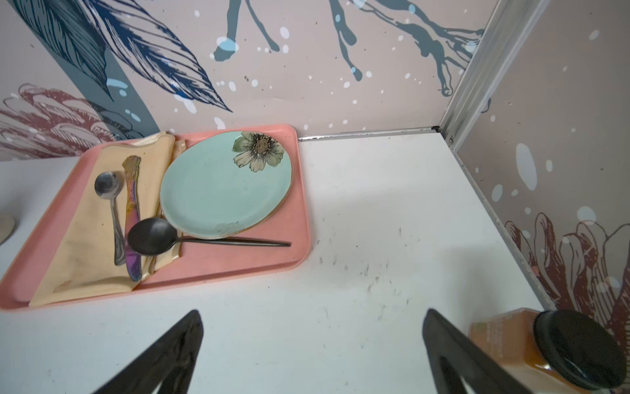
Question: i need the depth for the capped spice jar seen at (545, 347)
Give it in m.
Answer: 0.152

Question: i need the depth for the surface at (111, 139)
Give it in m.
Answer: 0.422

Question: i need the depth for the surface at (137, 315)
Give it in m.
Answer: 0.257

